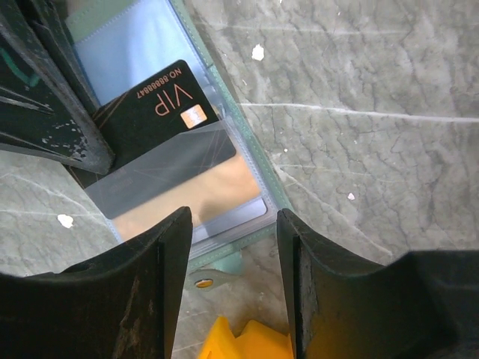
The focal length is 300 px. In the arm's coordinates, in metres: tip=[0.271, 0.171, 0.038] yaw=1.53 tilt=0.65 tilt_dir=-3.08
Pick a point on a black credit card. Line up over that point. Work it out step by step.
Black credit card: at (150, 125)
Going straight down, the gripper lands at: (240, 205)
Error right in the picture ≈ -0.046 m
Error up in the picture ≈ 0.042 m
Picture right, in the arm's axes = (cos(yaw), sin(yaw)) = (cos(1.53), sin(1.53)) = (0.041, 0.999)
Picture up, in the arm's axes = (-sin(yaw), cos(yaw)) = (-0.999, 0.041)
Move = error right × picture right + error up × picture up = -0.046 × (0.041, 0.999) + 0.042 × (-0.999, 0.041) = (-0.044, -0.044) m
Target = tip + move = (0.271, 0.171) + (-0.044, -0.044) = (0.227, 0.127) m
Distance to move = √((-0.044)² + (-0.044)²) = 0.062 m
Already lined up (within 0.02 m)? 0.062 ≥ 0.02, so no
